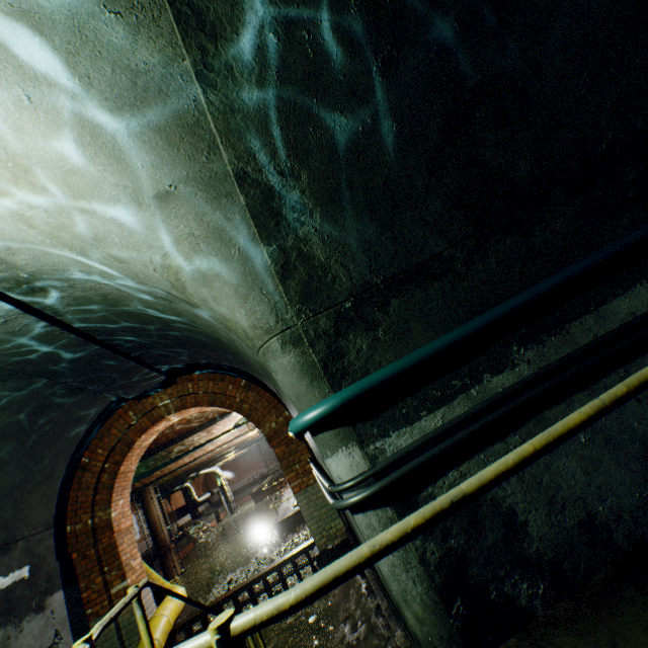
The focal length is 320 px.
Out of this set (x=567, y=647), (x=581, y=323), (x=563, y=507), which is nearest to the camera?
(x=567, y=647)

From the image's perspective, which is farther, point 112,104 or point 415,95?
point 415,95

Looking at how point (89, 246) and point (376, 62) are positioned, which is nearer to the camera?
point (376, 62)

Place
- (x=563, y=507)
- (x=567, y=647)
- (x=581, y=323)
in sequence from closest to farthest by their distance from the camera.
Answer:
(x=567, y=647)
(x=563, y=507)
(x=581, y=323)

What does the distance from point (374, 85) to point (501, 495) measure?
2.82m

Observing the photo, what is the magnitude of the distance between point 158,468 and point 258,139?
678 inches

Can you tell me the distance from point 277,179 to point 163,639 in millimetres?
7269

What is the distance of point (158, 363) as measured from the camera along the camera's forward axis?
5727 millimetres

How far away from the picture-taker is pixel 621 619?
166cm

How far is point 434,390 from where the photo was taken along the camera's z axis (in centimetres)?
229

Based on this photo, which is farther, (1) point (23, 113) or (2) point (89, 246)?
(2) point (89, 246)

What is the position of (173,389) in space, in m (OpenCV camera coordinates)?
(-3.13, 1.36, 6.75)

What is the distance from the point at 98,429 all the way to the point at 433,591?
6722mm

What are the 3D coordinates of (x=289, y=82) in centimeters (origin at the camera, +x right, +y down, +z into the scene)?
(-21, -148, 199)

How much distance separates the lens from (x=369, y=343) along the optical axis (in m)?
2.34

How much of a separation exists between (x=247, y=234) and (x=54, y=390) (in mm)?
4482

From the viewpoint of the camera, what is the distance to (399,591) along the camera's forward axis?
199 centimetres

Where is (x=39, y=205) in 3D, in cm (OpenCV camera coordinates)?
(-180, -75, 205)

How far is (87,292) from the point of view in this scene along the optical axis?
10.2 feet

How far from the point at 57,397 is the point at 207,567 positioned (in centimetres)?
3252

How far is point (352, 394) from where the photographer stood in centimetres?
211

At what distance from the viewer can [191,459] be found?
20016 mm

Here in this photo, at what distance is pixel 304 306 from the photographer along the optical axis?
2.33 meters
